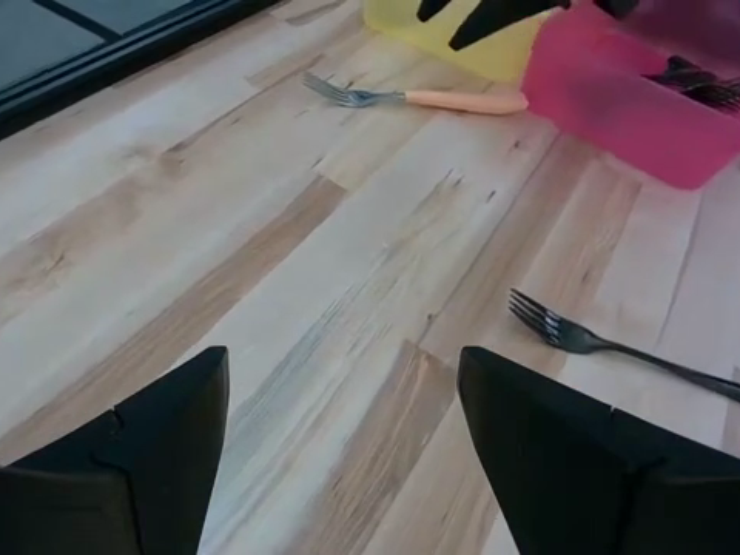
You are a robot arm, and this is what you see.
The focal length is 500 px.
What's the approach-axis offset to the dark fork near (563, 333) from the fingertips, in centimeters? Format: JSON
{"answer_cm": 18.0}

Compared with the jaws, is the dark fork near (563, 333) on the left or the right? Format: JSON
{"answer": "right"}

